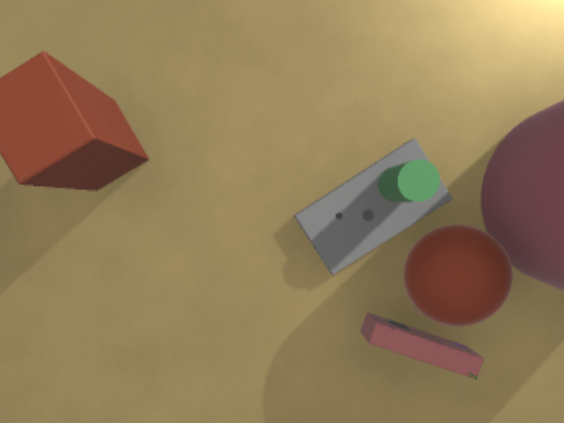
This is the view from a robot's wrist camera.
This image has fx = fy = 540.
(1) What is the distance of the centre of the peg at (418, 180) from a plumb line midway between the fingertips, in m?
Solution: about 0.116 m
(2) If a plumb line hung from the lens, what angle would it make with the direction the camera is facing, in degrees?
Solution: about 2 degrees
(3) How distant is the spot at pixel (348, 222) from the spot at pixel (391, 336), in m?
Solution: about 0.070 m
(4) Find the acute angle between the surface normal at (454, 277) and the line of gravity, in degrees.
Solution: about 22 degrees
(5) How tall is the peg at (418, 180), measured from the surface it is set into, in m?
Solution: about 0.047 m
